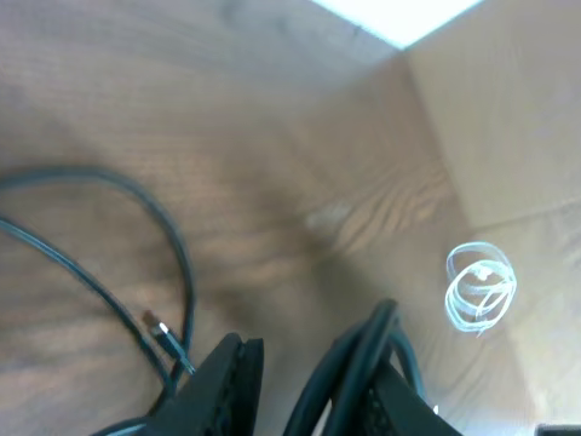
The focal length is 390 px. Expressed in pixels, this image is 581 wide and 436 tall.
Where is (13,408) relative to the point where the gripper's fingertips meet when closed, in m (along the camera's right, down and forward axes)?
(-0.120, 0.049, 0.075)

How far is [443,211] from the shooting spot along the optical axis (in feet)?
2.327

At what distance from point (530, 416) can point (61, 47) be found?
36.42 inches

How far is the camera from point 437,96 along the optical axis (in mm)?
800

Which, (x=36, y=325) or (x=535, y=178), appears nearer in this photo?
(x=36, y=325)

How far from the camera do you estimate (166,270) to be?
0.809ft

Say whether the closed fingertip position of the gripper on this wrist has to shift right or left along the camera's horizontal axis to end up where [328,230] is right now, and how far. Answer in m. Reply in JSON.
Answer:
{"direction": "right", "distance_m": 0.039}

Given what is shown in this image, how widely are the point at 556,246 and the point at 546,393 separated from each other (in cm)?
28.5

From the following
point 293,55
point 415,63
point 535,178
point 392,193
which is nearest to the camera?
point 293,55

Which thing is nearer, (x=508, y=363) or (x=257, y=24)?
(x=257, y=24)

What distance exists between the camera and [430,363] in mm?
486

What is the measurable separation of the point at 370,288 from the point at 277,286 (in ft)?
0.497

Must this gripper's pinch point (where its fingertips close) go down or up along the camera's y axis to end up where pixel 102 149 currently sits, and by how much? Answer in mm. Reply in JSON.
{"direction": "up", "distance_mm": 75}

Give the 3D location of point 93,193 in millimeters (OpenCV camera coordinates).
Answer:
(-113, -14, 226)

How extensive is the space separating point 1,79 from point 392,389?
0.242 meters

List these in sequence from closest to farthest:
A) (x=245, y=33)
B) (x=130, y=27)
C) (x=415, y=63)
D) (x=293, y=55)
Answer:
(x=130, y=27), (x=245, y=33), (x=293, y=55), (x=415, y=63)

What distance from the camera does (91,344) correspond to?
0.201 m

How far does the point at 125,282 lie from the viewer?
0.735 ft

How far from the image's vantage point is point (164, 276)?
244 millimetres

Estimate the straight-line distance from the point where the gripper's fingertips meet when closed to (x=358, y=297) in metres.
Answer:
0.322

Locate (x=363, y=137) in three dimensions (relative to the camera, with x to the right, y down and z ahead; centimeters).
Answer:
(10.0, -11.0, 53.8)

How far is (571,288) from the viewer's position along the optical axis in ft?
2.309

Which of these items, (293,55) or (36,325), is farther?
(293,55)

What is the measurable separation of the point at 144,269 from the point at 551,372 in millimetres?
810

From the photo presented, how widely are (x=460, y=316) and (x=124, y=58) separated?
1.850 feet

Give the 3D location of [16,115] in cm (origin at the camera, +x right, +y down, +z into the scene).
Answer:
(-14.5, -5.4, 20.7)

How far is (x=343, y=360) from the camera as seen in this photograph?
0.261 feet
